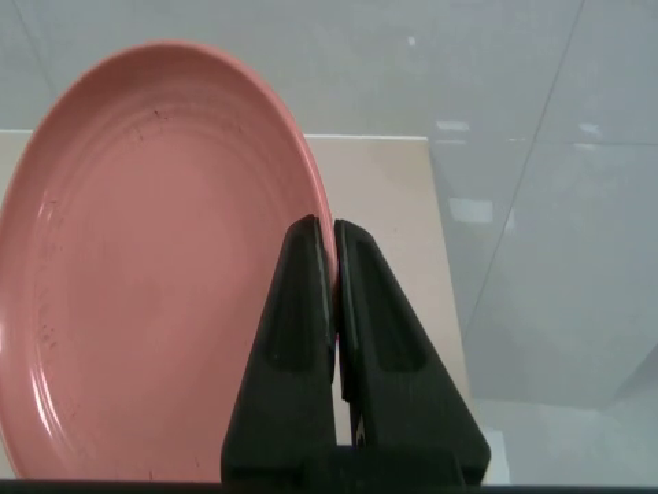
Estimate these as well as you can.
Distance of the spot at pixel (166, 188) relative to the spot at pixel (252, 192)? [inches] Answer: 1.7in.
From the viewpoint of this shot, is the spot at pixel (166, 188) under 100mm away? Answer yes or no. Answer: No.
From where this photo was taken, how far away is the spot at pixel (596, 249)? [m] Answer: 0.831m.
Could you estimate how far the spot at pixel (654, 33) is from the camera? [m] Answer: 0.576m.
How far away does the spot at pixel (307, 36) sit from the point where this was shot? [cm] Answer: 60.4cm.
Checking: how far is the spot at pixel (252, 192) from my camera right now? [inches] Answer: 6.0in.
